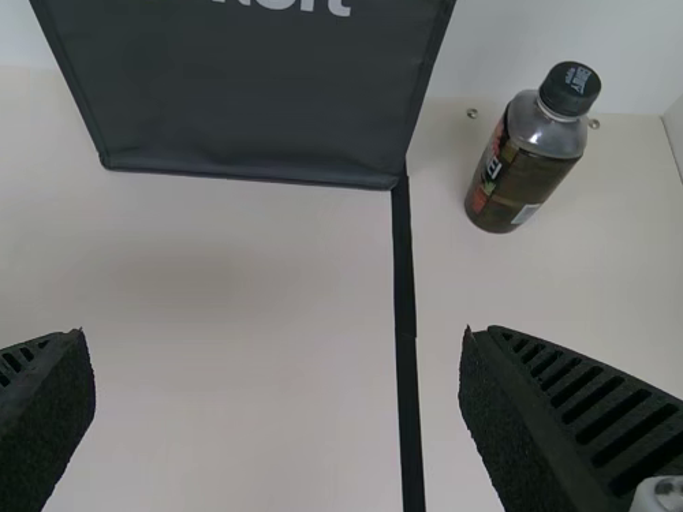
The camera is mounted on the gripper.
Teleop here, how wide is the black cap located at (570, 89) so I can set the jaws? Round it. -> Approx. 4cm
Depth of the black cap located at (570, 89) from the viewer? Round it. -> Approx. 39cm
